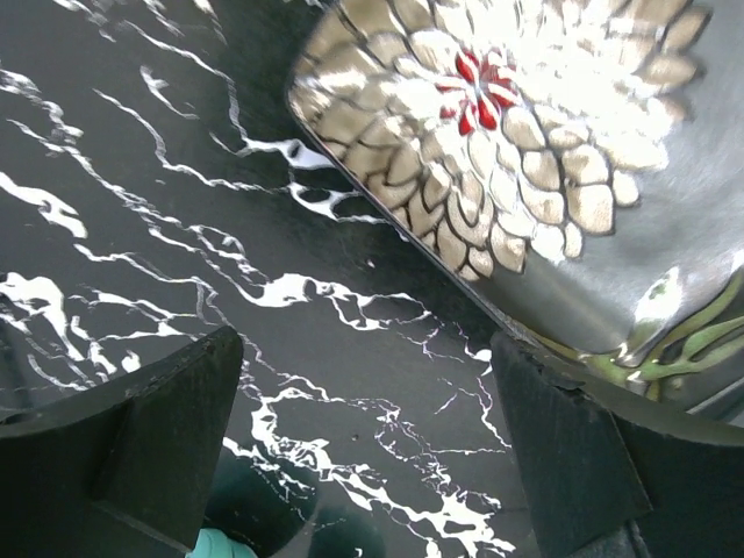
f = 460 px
The left/right displacement of the brown patterned bowl at 546,142 relative to the tool tip is 0.064 meters right.
The gripper's remaining advance to be level with the brown patterned bowl at 546,142 is 0.063 meters.
